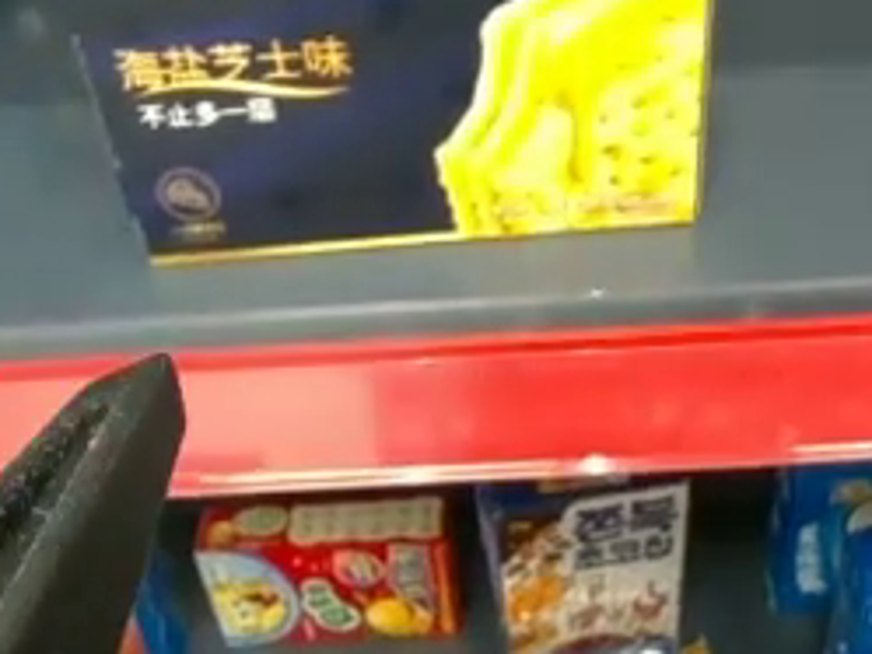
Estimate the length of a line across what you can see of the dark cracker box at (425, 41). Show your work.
True size ≈ 15.5 cm
Edge pixels: (75, 41), (709, 41)
Size in pixels = 709 - 75 = 634 px
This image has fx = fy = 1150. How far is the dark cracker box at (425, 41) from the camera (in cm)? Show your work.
Depth = focal length · true size / size in pixels = 1150 · 15.5 / 634 = 28.1 cm
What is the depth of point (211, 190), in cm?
30.6
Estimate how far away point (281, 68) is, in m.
0.283
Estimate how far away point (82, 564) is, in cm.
9.9
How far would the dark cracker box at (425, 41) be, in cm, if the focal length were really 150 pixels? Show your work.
Depth = focal length · true size / size in pixels = 150 · 15.5 / 634 = 3.7 cm
